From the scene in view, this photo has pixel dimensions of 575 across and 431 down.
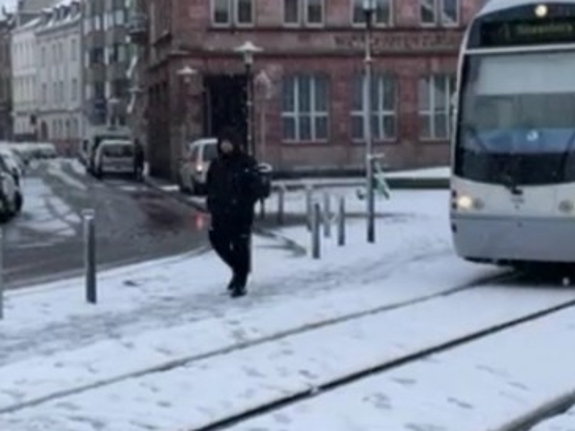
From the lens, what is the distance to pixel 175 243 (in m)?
27.2

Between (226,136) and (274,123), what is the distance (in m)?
40.2

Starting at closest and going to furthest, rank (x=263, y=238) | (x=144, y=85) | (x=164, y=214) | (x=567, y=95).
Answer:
1. (x=567, y=95)
2. (x=263, y=238)
3. (x=164, y=214)
4. (x=144, y=85)

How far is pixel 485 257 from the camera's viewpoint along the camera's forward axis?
57.4 ft

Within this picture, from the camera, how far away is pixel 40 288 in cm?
1860

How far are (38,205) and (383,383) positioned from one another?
3259cm

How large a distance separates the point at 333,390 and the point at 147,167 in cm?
5915

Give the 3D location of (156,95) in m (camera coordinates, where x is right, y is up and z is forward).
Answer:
(-5.55, 5.11, 66.19)

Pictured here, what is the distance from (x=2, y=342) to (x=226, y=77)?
44288 millimetres

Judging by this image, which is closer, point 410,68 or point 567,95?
point 567,95

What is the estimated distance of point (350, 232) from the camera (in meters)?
27.7

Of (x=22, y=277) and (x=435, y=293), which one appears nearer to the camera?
(x=435, y=293)

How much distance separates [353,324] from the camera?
14.1m

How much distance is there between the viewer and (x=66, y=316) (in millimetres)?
15243

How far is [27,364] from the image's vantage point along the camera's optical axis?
469 inches

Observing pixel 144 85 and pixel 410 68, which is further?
pixel 144 85

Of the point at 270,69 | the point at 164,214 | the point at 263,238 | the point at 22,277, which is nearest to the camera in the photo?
the point at 22,277

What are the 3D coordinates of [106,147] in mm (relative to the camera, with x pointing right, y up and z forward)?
(-7483, 2829, 64354)

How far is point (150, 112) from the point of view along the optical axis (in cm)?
6887

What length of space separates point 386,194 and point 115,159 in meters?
28.1

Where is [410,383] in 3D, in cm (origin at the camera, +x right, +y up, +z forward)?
(84, -114, 1070)

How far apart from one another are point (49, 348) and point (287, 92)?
45077 millimetres

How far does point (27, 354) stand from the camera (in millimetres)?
12558
